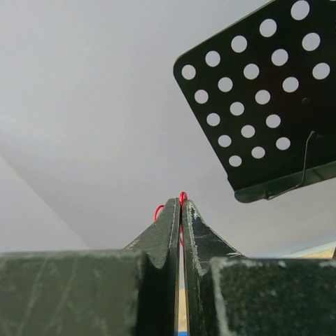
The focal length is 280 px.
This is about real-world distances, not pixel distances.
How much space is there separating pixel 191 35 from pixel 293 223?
603 millimetres

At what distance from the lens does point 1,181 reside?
33.76 inches

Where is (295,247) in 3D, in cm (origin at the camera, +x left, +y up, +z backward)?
(-41.1, -25.7, -86.1)

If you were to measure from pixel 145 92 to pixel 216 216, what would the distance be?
1.402 feet

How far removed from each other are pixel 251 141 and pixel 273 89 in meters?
0.09

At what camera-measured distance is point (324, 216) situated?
78.0 centimetres

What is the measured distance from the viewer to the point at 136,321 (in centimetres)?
3.3

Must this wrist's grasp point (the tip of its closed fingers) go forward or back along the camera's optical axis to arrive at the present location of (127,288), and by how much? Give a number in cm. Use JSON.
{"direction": "back", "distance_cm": 11.7}

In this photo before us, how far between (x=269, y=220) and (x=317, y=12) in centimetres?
61.6

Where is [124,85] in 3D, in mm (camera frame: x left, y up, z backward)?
(108, 204, -691)

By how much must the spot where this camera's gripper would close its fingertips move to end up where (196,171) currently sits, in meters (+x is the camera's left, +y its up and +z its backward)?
(-0.074, 0.009, -0.634)

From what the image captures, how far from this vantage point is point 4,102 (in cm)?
77.6

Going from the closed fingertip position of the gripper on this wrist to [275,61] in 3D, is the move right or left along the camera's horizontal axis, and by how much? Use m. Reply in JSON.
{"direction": "right", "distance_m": 0.146}

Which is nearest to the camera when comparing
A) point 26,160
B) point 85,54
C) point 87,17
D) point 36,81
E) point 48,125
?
point 87,17

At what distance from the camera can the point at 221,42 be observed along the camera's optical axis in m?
0.39

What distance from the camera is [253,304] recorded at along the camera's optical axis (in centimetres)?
2.9

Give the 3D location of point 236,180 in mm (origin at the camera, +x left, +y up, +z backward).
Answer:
(-127, -24, -502)

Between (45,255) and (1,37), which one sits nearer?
(45,255)

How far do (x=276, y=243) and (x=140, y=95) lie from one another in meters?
0.62

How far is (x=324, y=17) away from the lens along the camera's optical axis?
1.114ft

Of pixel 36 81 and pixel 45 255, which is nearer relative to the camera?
pixel 45 255

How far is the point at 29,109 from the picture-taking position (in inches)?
30.44

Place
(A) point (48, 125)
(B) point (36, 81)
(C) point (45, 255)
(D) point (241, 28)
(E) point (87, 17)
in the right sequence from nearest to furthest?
1. (C) point (45, 255)
2. (D) point (241, 28)
3. (E) point (87, 17)
4. (B) point (36, 81)
5. (A) point (48, 125)

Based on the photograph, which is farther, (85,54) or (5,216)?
(5,216)

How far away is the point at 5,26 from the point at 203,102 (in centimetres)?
54.0

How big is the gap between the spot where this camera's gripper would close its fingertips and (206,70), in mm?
324

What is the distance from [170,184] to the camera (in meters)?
0.82
